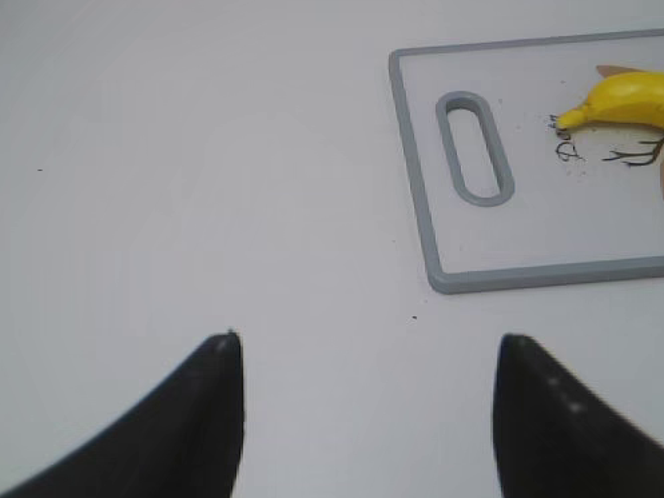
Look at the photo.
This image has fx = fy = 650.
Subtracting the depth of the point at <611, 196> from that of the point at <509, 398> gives -0.310 m.
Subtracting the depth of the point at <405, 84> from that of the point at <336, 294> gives -0.100 m.
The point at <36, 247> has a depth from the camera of 0.428 m.
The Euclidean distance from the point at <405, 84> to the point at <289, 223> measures 0.153 m.
